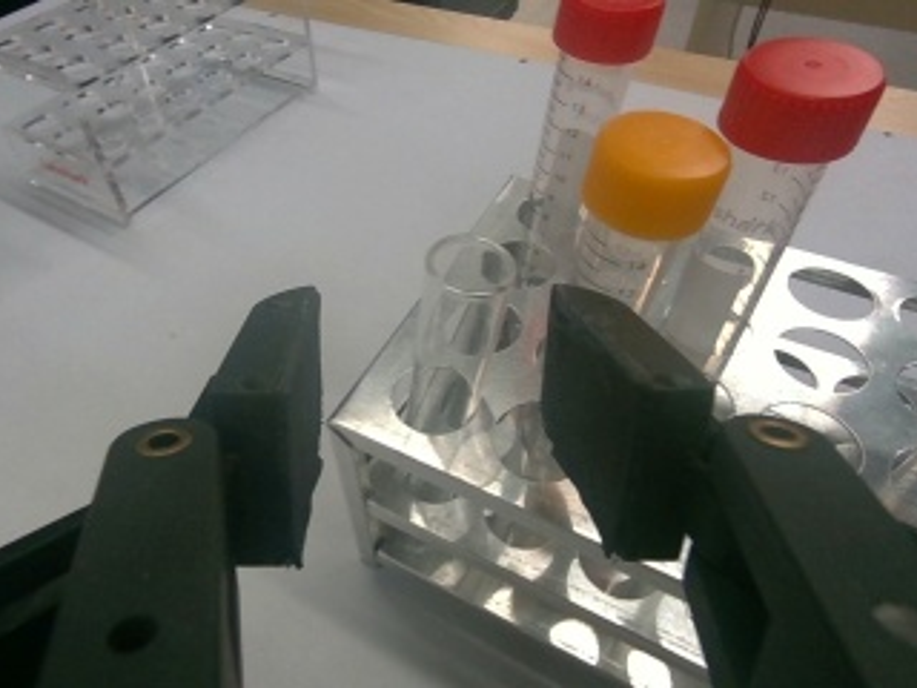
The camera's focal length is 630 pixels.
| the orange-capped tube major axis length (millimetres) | 31 |
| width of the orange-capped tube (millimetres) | 19 |
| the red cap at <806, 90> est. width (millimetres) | 21 |
